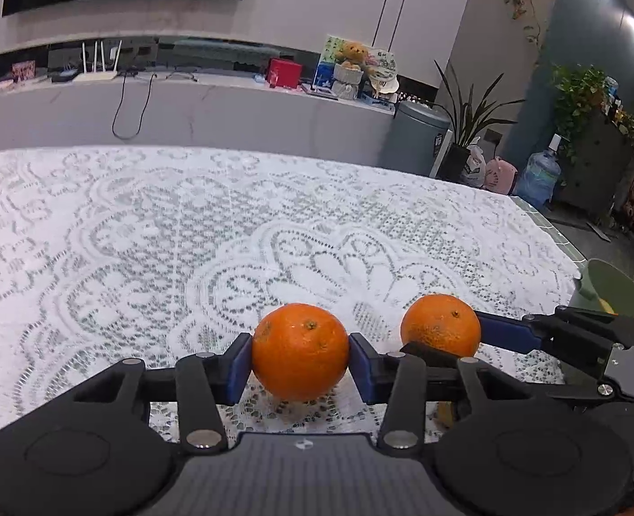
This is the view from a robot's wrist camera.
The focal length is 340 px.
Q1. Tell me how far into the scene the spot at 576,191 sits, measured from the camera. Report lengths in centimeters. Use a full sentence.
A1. The range from the camera to the spot at 576,191 is 221.7 cm.

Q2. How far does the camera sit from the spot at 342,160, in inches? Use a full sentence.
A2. The spot at 342,160 appears at a camera distance of 62.9 in.

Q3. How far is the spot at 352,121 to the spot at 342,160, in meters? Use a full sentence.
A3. The distance from the spot at 352,121 to the spot at 342,160 is 0.205 m.

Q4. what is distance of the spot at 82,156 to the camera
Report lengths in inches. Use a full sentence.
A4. Measured from the camera, the spot at 82,156 is 12.7 in away.

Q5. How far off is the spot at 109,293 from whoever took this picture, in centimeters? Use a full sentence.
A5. Seen from the camera, the spot at 109,293 lies at a depth of 19.1 cm.

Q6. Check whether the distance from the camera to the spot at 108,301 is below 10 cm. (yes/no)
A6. No

